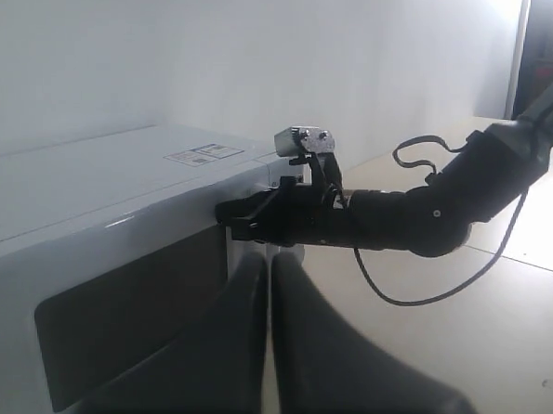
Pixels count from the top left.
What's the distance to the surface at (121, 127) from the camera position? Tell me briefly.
Around 71.4 centimetres.
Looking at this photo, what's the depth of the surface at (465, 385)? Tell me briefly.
Approximately 56.7 centimetres.
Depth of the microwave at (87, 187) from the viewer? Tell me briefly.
Roughly 48.1 centimetres.
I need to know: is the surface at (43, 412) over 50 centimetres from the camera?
Nope
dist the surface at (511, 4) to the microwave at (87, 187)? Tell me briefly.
About 185.4 centimetres.
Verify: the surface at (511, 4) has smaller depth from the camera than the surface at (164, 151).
Nope
